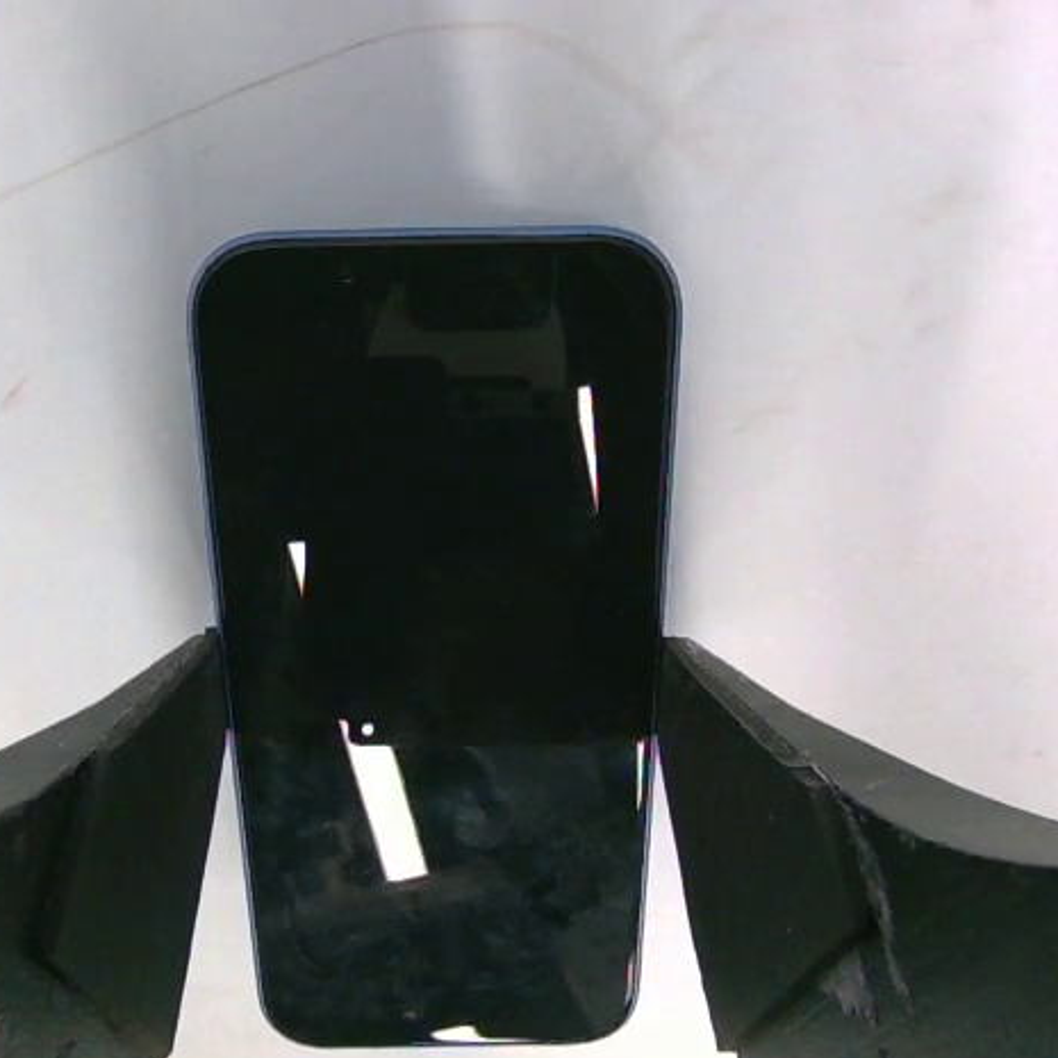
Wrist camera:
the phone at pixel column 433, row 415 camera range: 0.133 metres
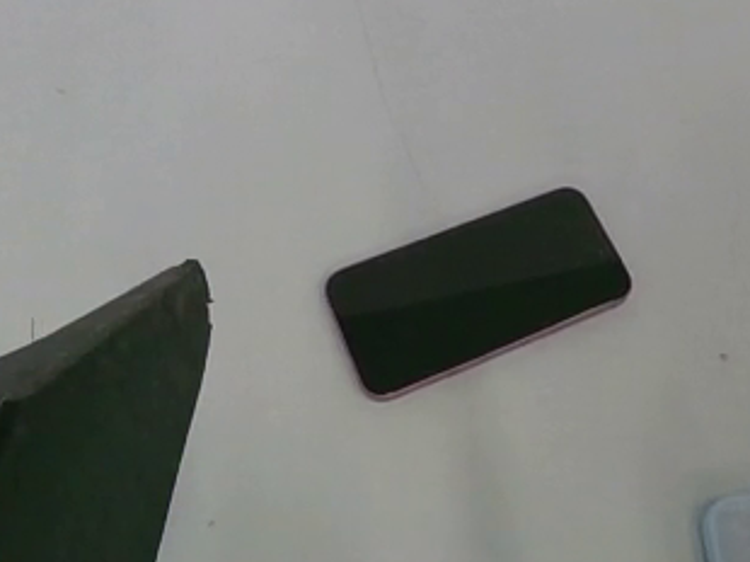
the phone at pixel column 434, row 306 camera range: 0.474 metres
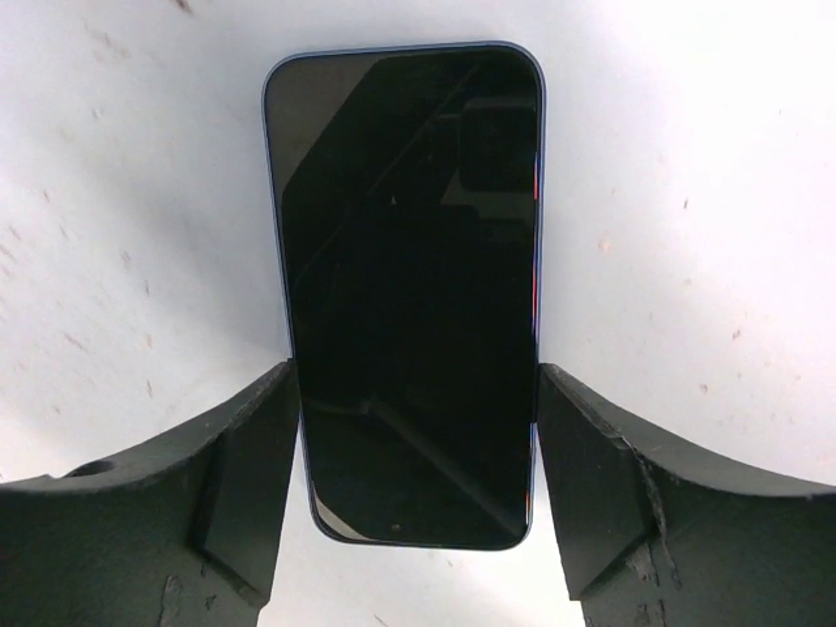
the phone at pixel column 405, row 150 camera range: 0.132 metres
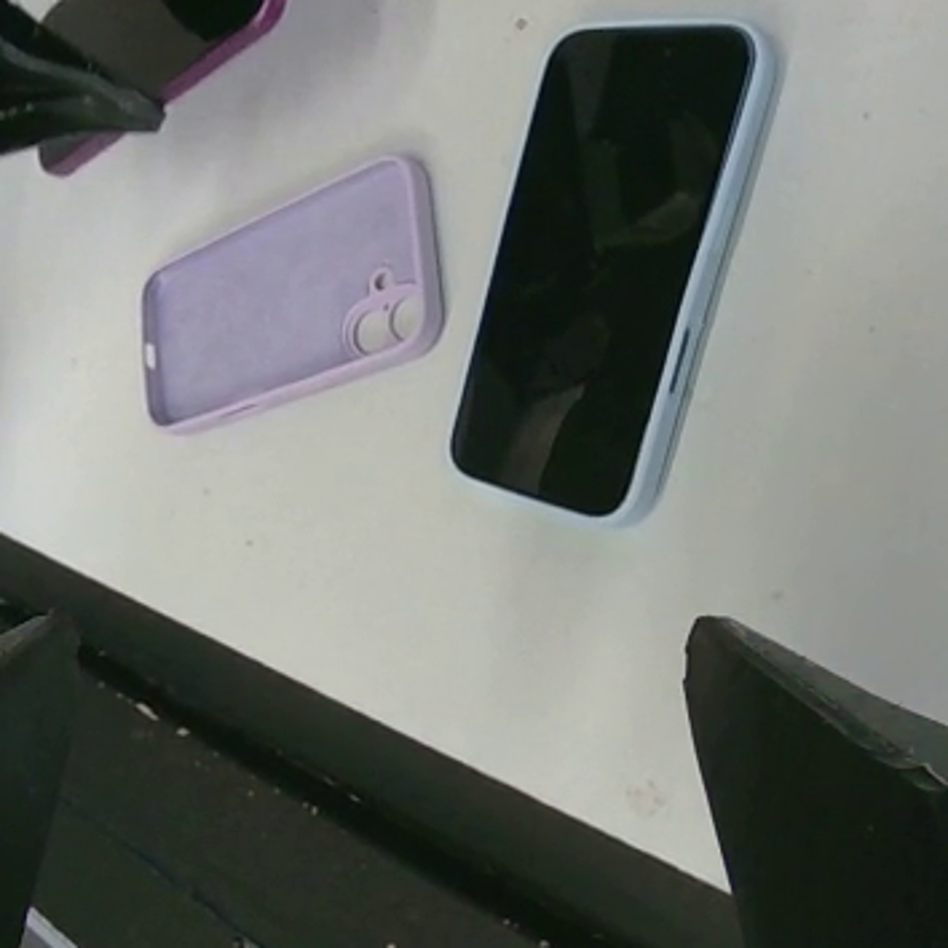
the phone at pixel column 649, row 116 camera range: 0.306 metres
